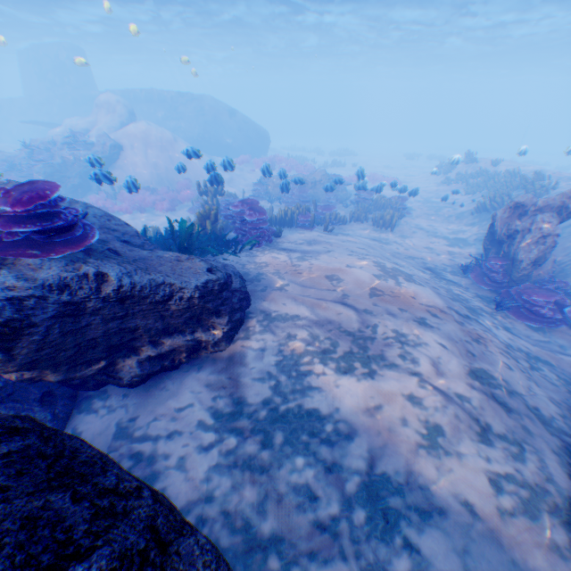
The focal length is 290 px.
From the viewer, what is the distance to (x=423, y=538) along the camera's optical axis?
92.4 inches

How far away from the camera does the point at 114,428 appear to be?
3346 millimetres

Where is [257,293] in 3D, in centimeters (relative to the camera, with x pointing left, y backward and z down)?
(54, -549, 16)

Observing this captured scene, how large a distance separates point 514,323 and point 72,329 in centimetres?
913

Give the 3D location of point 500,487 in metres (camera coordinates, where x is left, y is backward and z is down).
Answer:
(-2.08, -2.77, 1.96)

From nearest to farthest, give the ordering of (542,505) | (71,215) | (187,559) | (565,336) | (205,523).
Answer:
(187,559), (205,523), (542,505), (71,215), (565,336)

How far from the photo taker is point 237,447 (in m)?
2.99

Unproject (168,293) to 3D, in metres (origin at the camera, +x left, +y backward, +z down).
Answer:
(1.49, -3.63, 0.11)

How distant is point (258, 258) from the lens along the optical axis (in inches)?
288

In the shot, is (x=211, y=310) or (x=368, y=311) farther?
(x=368, y=311)

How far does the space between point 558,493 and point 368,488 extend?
2.03m

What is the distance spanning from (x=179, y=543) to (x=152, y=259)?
370 cm

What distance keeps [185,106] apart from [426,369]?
1296 inches

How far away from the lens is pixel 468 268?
9.27 m

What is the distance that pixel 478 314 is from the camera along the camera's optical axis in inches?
274

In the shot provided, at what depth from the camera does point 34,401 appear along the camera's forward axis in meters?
3.38

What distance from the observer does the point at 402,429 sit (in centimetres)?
314

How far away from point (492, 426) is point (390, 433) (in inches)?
53.0

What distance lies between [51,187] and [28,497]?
343 centimetres

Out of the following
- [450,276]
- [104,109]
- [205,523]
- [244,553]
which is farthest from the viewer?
[104,109]

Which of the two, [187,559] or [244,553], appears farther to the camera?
[244,553]

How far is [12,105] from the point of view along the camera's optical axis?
107 ft

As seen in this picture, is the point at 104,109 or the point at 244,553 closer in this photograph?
the point at 244,553
